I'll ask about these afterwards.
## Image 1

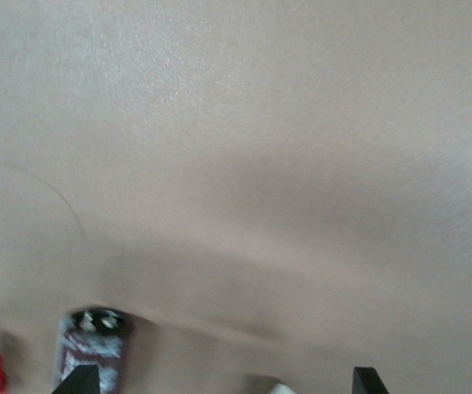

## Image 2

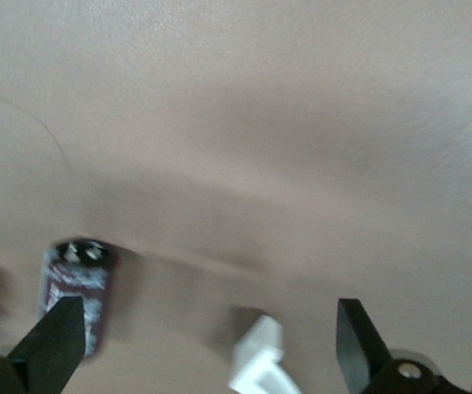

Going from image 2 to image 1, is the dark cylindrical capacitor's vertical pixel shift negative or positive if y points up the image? negative
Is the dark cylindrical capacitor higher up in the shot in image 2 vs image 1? yes
